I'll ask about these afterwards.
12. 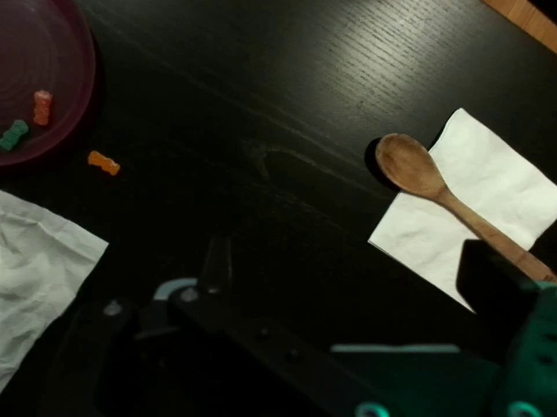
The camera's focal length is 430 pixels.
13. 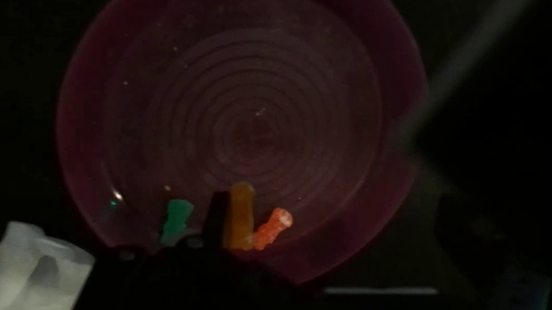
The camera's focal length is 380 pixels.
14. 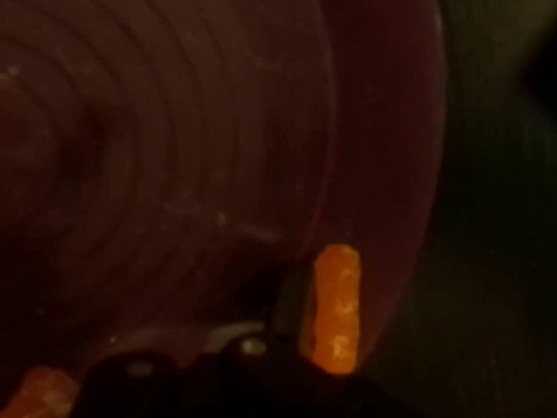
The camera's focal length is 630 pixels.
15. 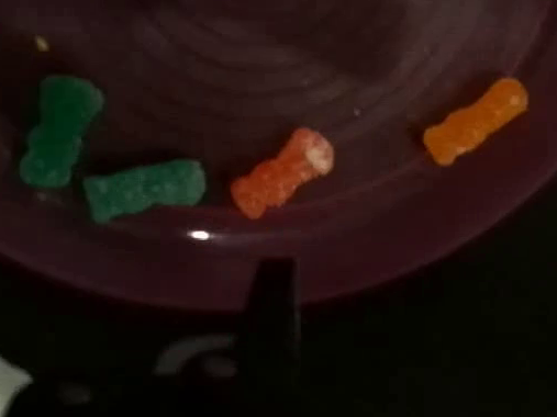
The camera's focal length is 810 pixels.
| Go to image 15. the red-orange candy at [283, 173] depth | 8 inches. |
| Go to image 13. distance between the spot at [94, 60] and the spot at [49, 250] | 4 inches. |
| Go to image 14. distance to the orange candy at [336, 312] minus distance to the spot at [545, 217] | -2 inches. |
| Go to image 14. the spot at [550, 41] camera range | 7 inches. |
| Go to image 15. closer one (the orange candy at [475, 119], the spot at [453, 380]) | The orange candy at [475, 119]. |
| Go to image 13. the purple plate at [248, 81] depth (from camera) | 8 inches. |
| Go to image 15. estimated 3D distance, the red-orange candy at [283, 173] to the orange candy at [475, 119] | 2 inches. |
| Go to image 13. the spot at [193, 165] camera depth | 8 inches. |
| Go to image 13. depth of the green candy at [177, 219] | 8 inches. |
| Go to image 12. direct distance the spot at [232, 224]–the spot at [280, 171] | 3 inches. |
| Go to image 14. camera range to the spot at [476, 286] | 7 inches. |
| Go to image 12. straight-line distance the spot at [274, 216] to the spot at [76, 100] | 8 inches. |
